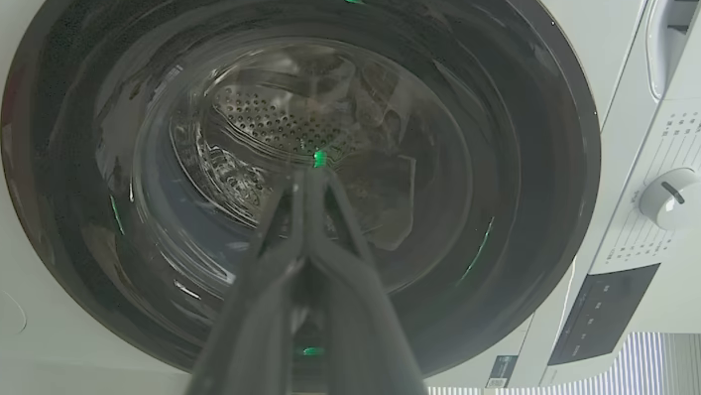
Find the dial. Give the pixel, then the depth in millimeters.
(665, 196), 484mm
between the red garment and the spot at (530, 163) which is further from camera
No red garment in view, so I can't say.
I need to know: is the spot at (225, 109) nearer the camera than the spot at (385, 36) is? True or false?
false
